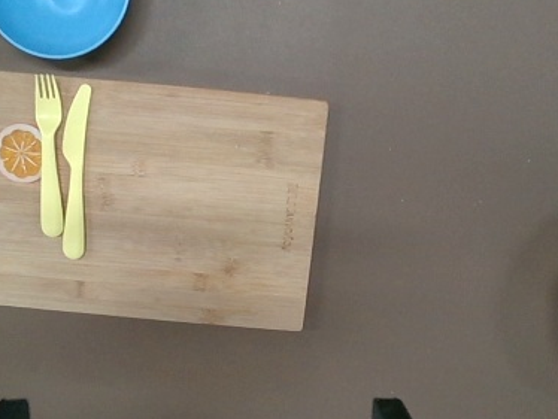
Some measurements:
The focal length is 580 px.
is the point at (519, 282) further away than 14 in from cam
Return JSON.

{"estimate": true}

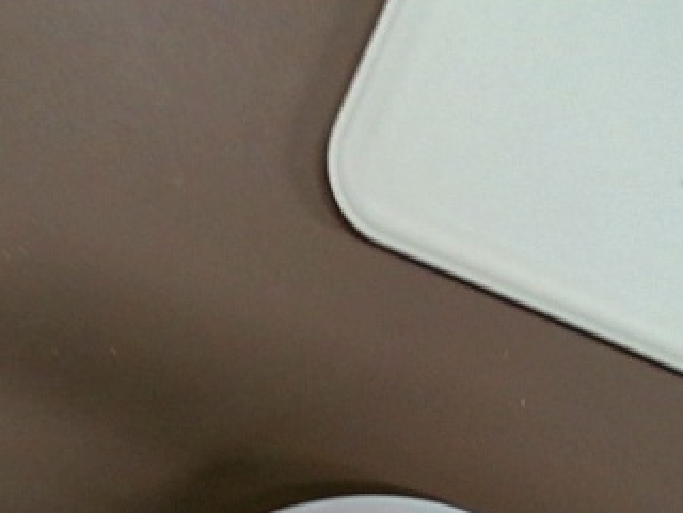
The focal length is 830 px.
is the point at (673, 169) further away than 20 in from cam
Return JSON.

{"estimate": false}

